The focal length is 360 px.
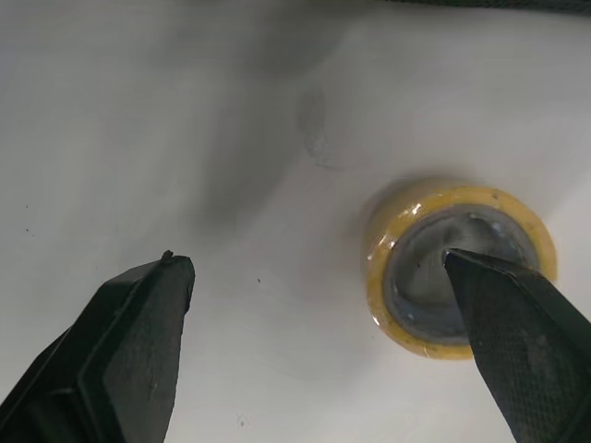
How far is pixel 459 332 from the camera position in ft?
0.308

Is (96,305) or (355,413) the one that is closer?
(96,305)

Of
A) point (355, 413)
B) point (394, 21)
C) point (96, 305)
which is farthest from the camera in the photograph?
point (355, 413)

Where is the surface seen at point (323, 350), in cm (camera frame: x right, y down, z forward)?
(0.8, 3.8, 10.7)

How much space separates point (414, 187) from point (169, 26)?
0.073m

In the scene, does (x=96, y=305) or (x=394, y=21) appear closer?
(x=96, y=305)

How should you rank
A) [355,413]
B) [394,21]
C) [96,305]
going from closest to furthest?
[96,305], [394,21], [355,413]

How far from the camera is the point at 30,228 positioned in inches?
4.14

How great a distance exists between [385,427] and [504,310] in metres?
0.055

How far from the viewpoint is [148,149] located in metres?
0.098

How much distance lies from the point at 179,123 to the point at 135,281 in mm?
44

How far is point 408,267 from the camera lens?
9.8 centimetres

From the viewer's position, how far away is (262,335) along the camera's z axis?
0.352 ft

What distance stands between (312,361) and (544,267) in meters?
0.066

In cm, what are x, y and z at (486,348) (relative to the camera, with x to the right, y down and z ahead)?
(4.3, 2.8, 8.1)

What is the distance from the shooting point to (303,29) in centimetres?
8.8

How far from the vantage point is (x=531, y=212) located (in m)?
0.086

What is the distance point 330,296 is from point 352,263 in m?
0.012

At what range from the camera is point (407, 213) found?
0.274 feet

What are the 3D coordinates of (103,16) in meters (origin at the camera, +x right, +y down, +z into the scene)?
(-0.047, -0.051, 0.089)

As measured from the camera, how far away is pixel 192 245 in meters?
0.103

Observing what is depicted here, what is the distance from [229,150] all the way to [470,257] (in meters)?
0.067

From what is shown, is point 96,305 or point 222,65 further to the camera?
point 222,65
